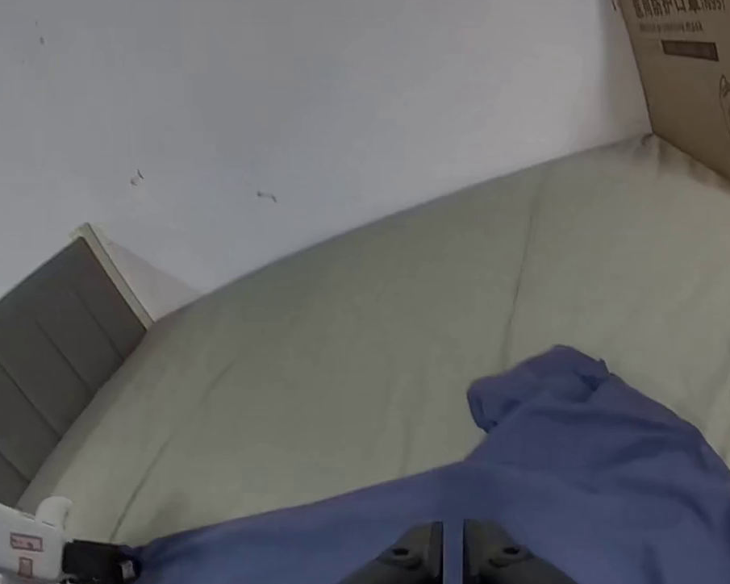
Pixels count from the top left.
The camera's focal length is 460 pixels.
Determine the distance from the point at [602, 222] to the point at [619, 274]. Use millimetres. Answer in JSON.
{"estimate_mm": 159}
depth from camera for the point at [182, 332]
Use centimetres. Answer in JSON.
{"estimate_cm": 108.9}
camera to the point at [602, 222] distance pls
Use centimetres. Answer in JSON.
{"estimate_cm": 60.0}
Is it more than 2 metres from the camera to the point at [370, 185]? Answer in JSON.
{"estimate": false}
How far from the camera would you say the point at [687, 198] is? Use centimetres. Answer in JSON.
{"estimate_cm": 55.5}
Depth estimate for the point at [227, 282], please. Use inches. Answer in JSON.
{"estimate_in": 51.0}
